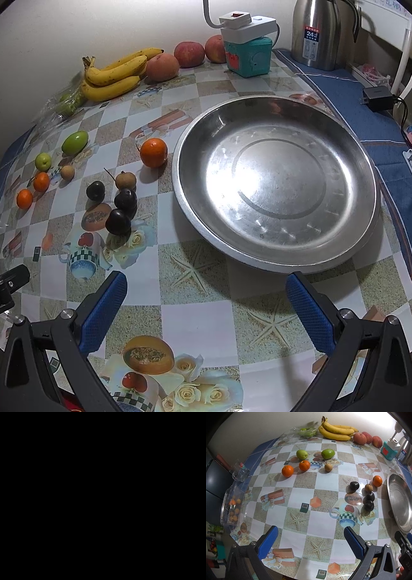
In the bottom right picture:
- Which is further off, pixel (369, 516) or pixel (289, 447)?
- My answer is pixel (289, 447).
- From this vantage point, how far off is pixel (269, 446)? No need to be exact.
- I'd estimate 37 centimetres.
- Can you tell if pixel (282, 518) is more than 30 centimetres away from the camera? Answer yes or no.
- No
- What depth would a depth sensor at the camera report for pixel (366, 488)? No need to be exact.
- Approximately 18 centimetres.
